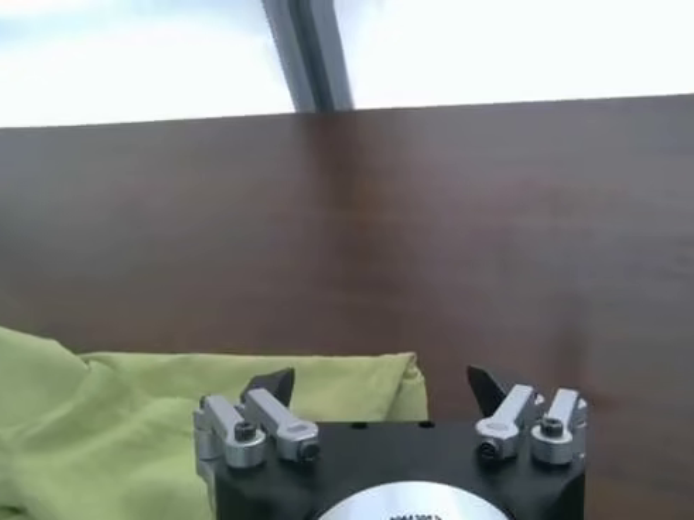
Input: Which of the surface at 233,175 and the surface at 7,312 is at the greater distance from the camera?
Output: The surface at 233,175
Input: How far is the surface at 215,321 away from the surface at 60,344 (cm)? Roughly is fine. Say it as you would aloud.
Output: Thirteen centimetres
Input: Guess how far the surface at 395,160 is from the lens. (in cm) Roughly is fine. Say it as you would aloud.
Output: Forty-seven centimetres
